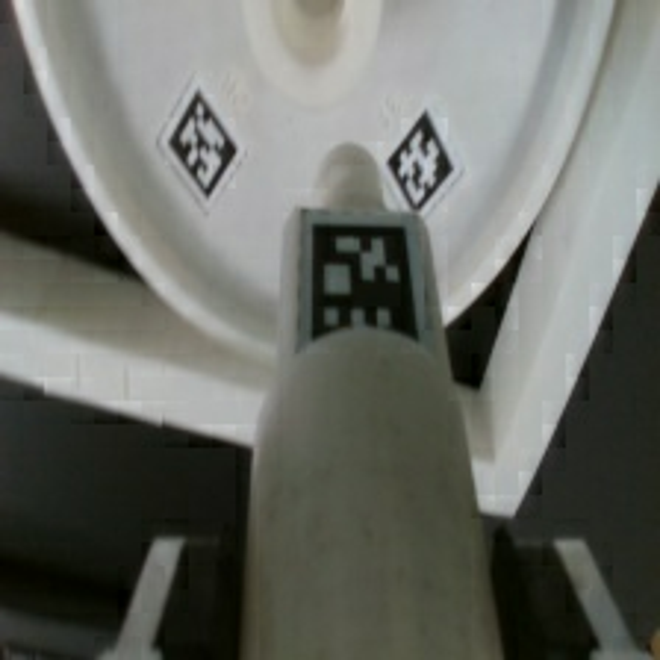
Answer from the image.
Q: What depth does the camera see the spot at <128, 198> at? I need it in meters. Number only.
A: 0.181
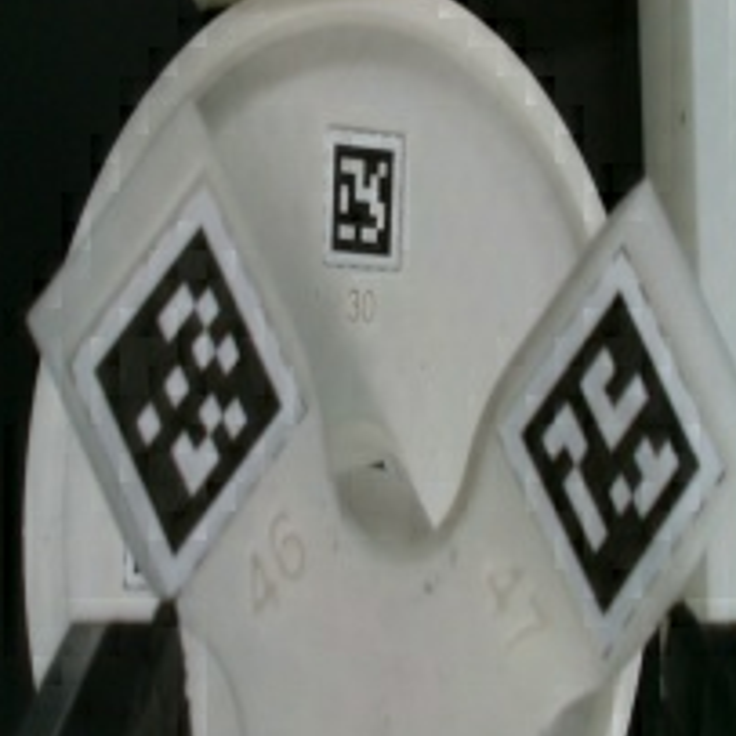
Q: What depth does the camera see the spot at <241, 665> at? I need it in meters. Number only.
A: 0.083
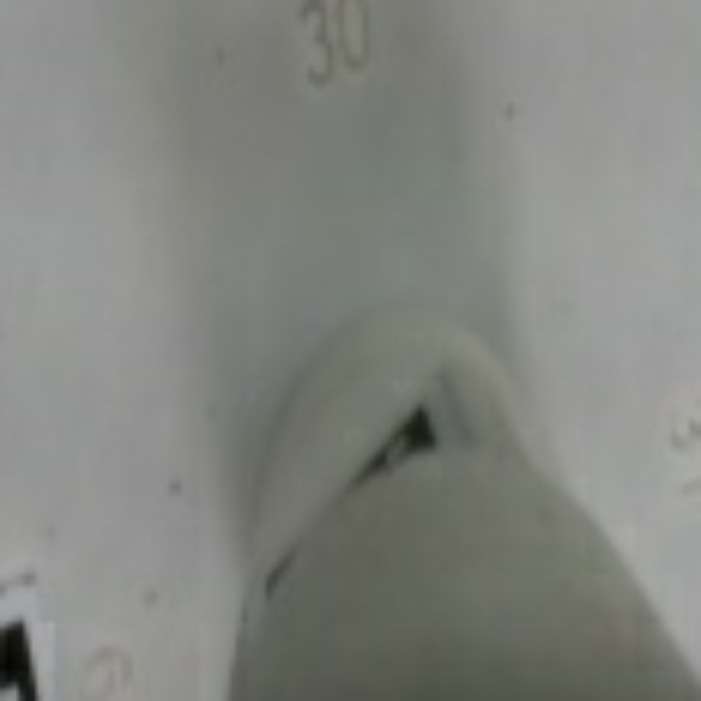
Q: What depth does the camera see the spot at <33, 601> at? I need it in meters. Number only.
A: 0.137
